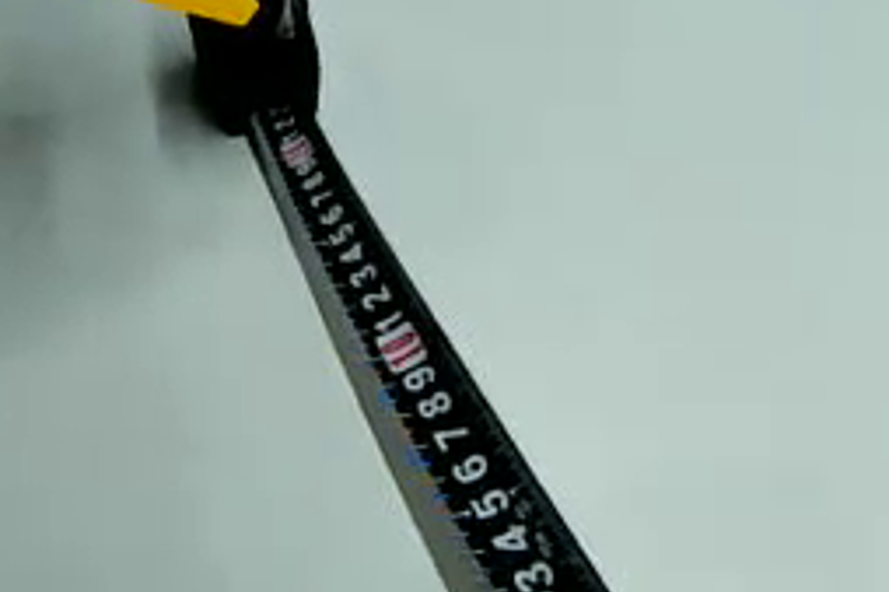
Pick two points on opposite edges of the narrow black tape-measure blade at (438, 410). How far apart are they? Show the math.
True span ≈ 2.8 cm
Endpoints: (383, 446), (478, 385)
Apparent span = √((478 − 383)² + (446 − 385)²) = 113 px
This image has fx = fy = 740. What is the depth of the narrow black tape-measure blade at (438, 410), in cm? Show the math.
Distance = focal length × true span ÷ apparent span = 740 × 2.8 ÷ 113 = 18.3 cm
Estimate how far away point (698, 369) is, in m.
0.20
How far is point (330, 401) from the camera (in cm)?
19.3
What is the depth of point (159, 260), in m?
0.23
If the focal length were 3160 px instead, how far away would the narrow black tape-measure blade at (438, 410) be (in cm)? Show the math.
Distance = focal length × true span ÷ apparent span = 3160 × 2.8 ÷ 113 = 78.3 cm
